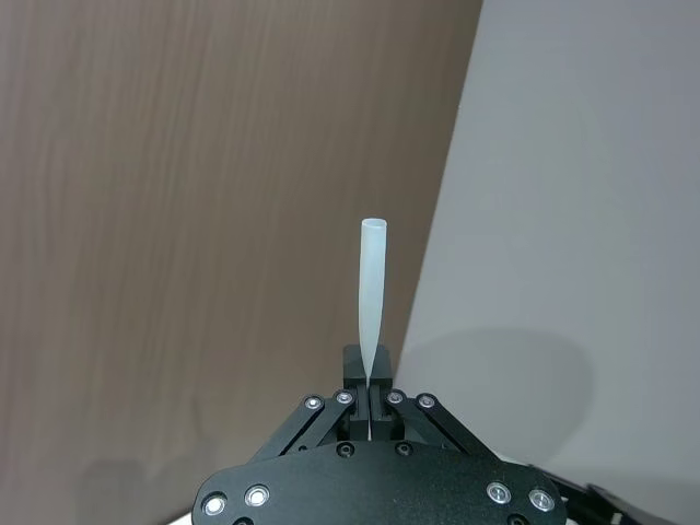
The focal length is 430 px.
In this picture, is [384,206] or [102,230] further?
[384,206]

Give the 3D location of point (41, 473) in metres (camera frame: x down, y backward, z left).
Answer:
(0.165, -0.337, 0.243)

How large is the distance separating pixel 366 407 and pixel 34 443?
0.313 m

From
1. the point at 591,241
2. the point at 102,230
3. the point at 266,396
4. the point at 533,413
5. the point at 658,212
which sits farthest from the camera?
the point at 533,413

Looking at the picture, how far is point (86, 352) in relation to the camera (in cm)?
34.3

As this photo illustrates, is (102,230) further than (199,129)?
No

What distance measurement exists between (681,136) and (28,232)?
77.0cm

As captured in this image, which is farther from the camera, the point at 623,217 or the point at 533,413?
the point at 533,413

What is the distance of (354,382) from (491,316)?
2.215 ft

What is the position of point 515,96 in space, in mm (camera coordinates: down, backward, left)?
(-292, -745, -291)

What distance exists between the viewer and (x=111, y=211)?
0.331m

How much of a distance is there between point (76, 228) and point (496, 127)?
26.98 inches

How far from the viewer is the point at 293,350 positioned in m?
0.576

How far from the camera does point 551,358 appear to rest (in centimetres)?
72.6

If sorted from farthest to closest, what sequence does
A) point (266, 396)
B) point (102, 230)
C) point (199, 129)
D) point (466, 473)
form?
1. point (266, 396)
2. point (199, 129)
3. point (102, 230)
4. point (466, 473)

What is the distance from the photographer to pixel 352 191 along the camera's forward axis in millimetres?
595

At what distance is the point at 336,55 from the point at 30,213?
356 mm

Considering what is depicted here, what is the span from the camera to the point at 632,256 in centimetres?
64.7

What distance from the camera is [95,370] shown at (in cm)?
35.3

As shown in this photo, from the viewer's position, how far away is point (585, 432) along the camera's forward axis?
0.698m

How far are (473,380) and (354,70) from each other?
1.893 ft

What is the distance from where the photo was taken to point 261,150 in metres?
0.442

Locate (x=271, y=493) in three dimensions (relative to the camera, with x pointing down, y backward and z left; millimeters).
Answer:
(64, -120, 22)
